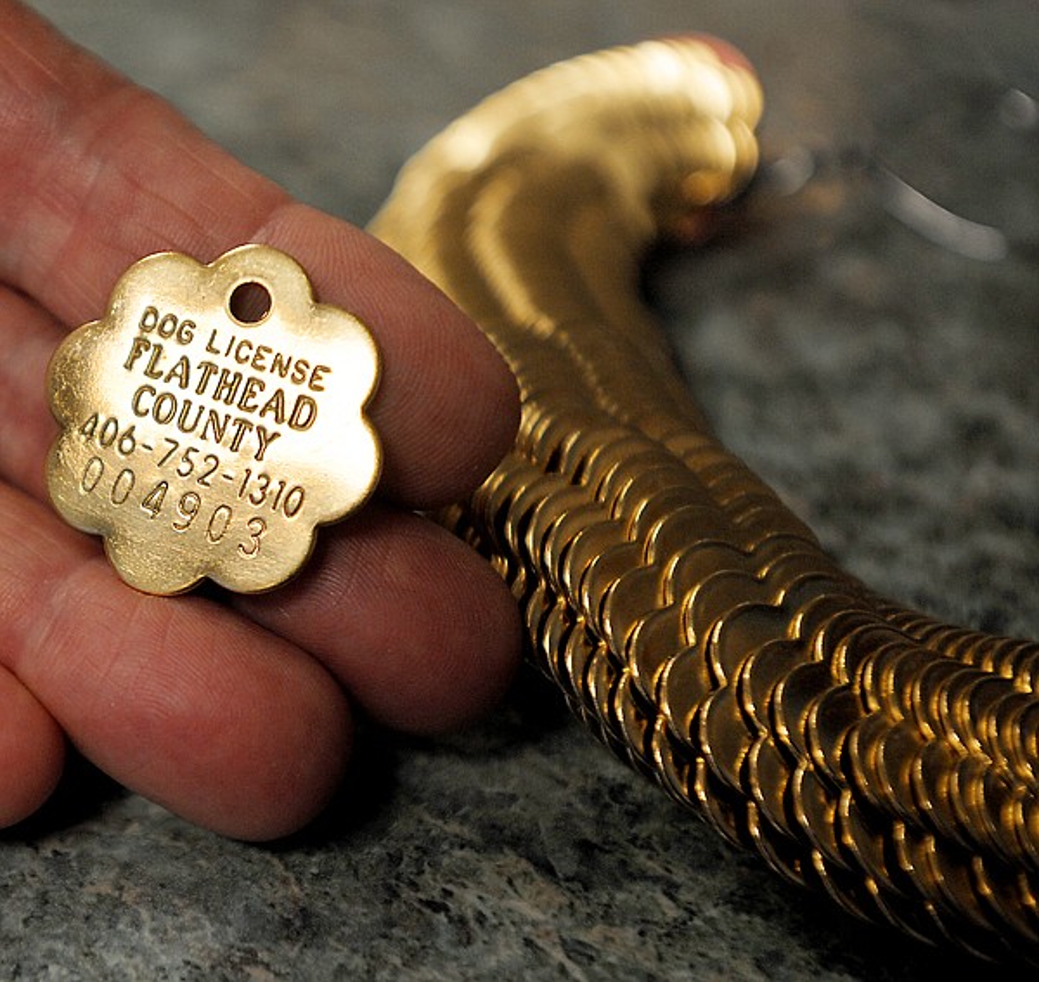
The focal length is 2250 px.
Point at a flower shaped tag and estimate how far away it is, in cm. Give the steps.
Position in the image: (212, 419)
Edges: (129, 582), (295, 264)
Span in the image = sqrt((295 - 129)**2 + (582 - 264)**2) = 359 px
Actual span ~ 3.2 cm
Distance = focal length * actual span / span in the image = 2250 * 3.2 / 359 = 20.1 cm
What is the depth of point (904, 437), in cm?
25.5
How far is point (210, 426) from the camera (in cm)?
20.0
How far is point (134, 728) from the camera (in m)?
0.189
